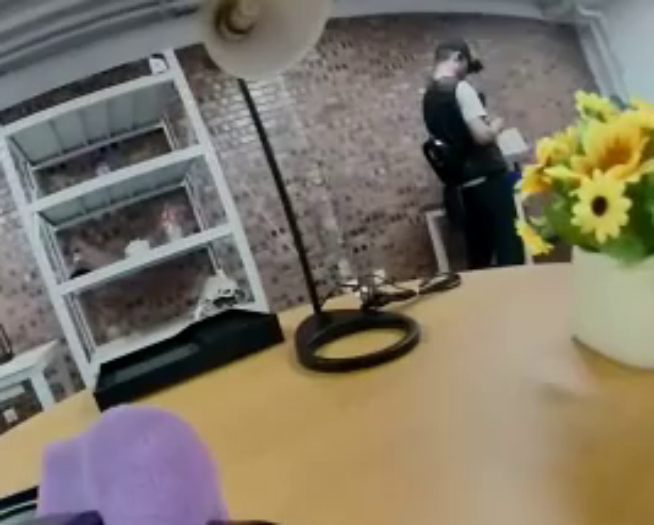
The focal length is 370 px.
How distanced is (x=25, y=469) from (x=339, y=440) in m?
0.35

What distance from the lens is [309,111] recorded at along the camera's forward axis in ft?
9.19

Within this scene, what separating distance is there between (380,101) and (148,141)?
1.83 metres

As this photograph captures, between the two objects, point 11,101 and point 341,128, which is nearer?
point 11,101

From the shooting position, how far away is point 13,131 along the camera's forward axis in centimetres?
132.4

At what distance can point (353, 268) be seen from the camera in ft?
9.32

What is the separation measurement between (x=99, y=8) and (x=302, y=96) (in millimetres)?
1506

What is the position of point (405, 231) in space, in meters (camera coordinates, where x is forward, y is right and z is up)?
(3.060, 0.594, 0.233)

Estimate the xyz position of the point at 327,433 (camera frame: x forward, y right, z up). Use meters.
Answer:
(0.287, 0.007, -0.132)

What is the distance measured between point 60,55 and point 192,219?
1.51 m

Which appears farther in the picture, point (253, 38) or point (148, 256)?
point (148, 256)

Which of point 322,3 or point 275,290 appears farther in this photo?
point 275,290

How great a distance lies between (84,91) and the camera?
2087 mm

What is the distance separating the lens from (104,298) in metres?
2.03

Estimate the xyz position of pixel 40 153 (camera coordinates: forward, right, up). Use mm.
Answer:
(1732, -1587, 739)

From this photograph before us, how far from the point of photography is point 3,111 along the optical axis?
1816 millimetres

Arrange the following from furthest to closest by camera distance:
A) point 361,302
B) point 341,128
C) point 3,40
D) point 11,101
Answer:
point 341,128 → point 11,101 → point 3,40 → point 361,302

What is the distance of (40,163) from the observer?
1839 millimetres

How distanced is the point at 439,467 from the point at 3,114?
2913 mm

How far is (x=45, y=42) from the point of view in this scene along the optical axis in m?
1.72

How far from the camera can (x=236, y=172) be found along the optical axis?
2518 millimetres

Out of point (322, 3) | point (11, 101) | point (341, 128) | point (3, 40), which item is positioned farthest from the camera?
point (341, 128)

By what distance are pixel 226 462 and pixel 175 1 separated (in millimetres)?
2813
